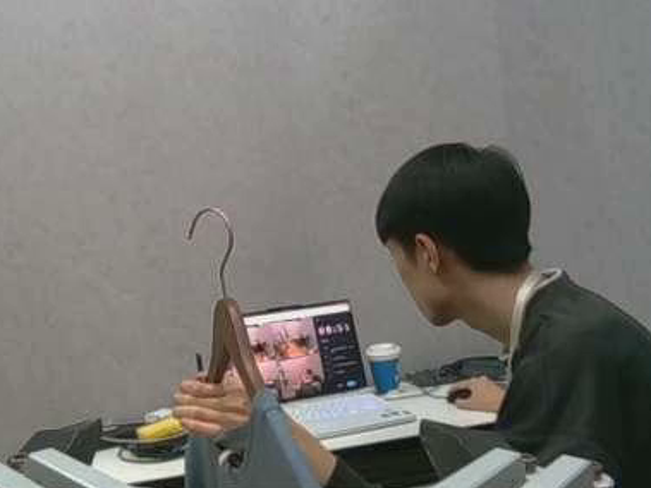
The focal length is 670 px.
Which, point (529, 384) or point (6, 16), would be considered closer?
point (529, 384)

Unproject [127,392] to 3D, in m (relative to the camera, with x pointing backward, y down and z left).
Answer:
(-1.684, 0.386, 0.511)

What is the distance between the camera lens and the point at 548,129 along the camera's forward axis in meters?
1.848

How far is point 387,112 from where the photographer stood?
1918mm

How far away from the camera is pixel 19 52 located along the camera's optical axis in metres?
1.649

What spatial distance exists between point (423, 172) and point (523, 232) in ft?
0.511

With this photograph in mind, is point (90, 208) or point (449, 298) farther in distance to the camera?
point (90, 208)

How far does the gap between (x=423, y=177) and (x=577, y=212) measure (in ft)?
3.110

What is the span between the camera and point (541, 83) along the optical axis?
185.2 centimetres

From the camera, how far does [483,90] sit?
2.001m

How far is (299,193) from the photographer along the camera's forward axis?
1.838 meters

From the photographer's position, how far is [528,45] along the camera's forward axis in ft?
6.205

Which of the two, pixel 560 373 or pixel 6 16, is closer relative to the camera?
pixel 560 373

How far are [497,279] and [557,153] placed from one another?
0.987 m

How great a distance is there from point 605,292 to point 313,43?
97.4 centimetres

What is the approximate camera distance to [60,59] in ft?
5.502

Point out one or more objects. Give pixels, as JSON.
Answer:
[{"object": "wooden hanger", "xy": [232, 339]}]

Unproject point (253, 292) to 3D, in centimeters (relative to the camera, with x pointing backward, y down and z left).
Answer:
(-178.8, 13.1, 19.4)
